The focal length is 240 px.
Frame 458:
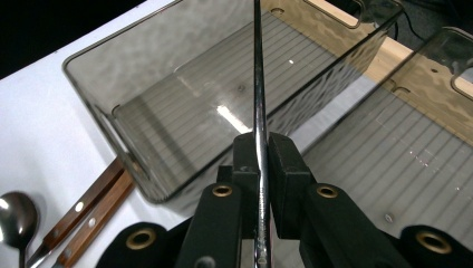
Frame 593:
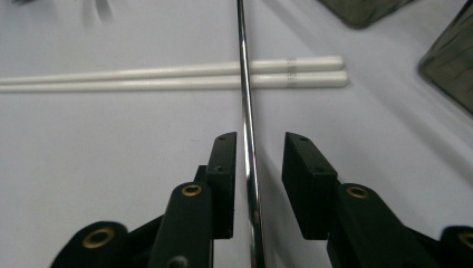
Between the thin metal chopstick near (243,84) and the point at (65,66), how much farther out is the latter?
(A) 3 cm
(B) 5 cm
(A) 3 cm

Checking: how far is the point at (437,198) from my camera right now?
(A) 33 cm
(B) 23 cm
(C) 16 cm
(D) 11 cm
(D) 11 cm

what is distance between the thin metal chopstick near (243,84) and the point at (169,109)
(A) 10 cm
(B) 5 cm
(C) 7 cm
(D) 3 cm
(B) 5 cm

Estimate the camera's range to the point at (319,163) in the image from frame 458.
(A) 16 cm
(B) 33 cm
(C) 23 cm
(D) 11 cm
(C) 23 cm

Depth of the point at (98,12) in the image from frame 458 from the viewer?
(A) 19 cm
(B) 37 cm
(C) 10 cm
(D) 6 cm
(B) 37 cm

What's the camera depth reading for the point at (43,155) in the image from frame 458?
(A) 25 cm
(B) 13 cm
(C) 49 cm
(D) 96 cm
(A) 25 cm

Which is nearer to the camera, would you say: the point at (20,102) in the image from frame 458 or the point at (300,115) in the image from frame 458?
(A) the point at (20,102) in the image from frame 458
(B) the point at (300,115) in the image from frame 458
(B) the point at (300,115) in the image from frame 458

